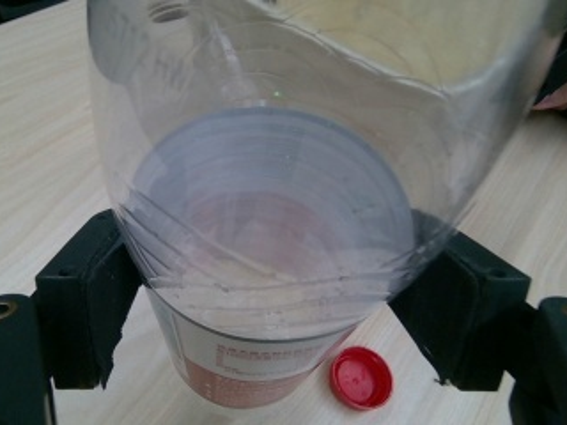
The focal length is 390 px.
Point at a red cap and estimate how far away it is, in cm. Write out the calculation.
Position in the image: (360, 372)
Edge pixels: (330, 378), (390, 378)
Apparent size = 390 - 330 = 60 px
Actual size ≈ 3.4 cm
Depth = focal length * actual size / apparent size = 390 * 3.4 / 60 = 22.1 cm
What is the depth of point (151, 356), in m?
0.22
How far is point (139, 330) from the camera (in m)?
0.23
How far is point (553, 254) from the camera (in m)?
0.28
